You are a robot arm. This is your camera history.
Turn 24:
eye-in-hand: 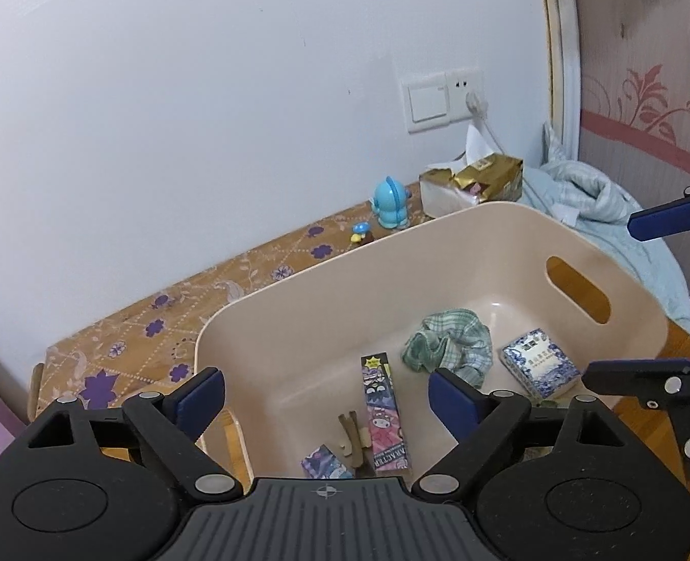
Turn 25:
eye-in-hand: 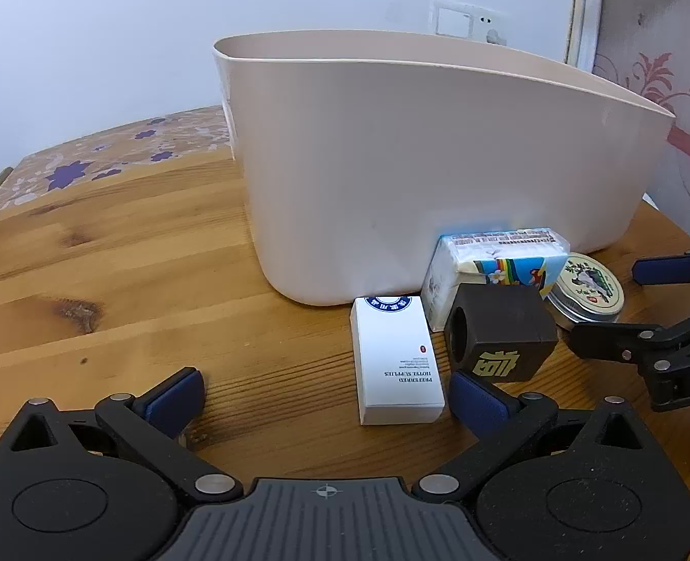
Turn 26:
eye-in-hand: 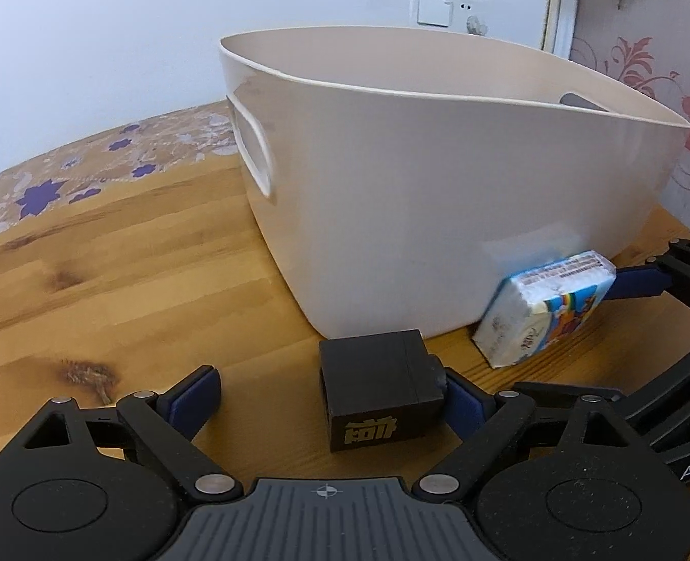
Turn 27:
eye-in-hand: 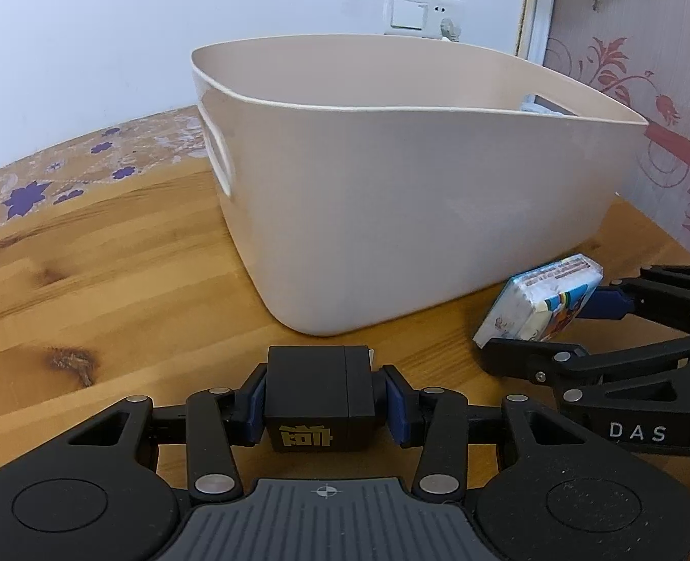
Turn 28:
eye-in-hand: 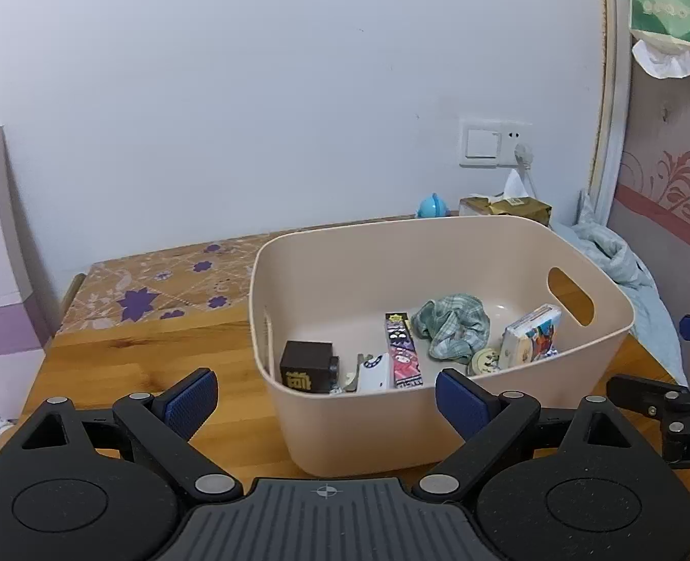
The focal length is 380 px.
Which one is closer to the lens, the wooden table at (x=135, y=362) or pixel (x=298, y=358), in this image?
Pixel (x=298, y=358).
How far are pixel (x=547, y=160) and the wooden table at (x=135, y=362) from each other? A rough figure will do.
82 centimetres.
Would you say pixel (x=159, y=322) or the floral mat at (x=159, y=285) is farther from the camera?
The floral mat at (x=159, y=285).
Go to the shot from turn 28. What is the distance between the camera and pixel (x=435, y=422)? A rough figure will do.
22 centimetres.
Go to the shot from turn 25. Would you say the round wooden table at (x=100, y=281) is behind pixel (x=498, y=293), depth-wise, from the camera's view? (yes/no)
Yes.
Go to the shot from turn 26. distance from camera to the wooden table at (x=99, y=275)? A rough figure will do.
21 centimetres.
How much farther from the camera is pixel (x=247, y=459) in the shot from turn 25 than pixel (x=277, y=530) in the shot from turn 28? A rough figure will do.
8 centimetres.
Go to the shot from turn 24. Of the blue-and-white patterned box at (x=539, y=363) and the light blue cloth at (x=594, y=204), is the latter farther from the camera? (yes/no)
Yes.
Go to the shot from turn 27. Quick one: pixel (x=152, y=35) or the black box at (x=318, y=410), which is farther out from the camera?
Pixel (x=152, y=35).
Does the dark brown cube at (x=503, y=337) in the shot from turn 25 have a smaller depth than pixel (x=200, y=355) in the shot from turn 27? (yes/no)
Yes.
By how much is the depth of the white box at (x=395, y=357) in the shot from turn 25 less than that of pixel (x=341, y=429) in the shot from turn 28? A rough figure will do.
6 centimetres.
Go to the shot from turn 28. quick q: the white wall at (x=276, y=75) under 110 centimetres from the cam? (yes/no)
Yes.
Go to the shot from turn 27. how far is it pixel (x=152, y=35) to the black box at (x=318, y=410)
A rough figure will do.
51 centimetres.
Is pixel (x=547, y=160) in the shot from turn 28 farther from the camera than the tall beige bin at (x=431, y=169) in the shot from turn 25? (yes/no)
Yes.
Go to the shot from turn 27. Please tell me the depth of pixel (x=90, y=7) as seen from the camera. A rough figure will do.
30 centimetres.
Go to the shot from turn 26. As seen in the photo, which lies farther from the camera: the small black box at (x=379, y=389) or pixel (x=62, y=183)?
Pixel (x=62, y=183).
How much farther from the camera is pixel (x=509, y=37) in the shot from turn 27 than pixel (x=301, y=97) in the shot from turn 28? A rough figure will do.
15 centimetres.
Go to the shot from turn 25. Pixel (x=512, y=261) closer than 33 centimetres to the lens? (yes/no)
Yes.
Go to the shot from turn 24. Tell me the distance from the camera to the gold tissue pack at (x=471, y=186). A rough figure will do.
46 centimetres.
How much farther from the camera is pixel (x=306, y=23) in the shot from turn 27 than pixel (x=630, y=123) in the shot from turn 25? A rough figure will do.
33 centimetres.
